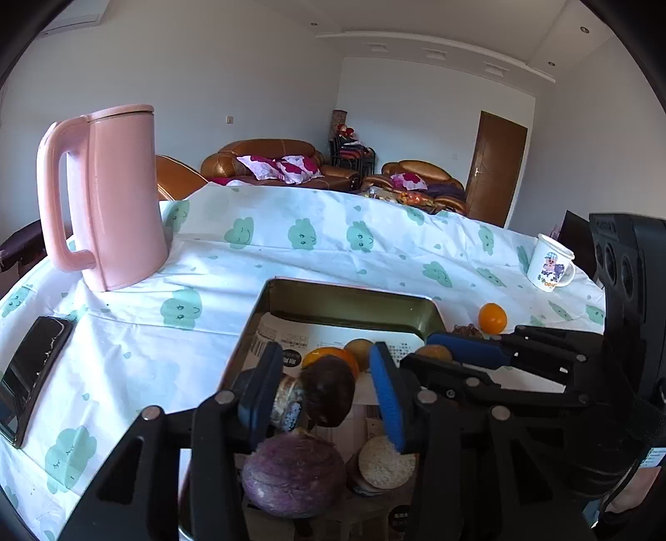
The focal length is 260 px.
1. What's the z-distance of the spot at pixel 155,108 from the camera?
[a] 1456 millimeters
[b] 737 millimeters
[a]
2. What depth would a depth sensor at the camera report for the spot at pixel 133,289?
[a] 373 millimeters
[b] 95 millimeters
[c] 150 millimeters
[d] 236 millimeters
[d]
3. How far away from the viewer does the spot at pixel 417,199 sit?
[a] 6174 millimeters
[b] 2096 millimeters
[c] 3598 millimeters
[b]
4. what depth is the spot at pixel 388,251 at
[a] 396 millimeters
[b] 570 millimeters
[a]
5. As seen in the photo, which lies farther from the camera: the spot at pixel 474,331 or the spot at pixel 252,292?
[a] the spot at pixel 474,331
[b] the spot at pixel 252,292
[b]
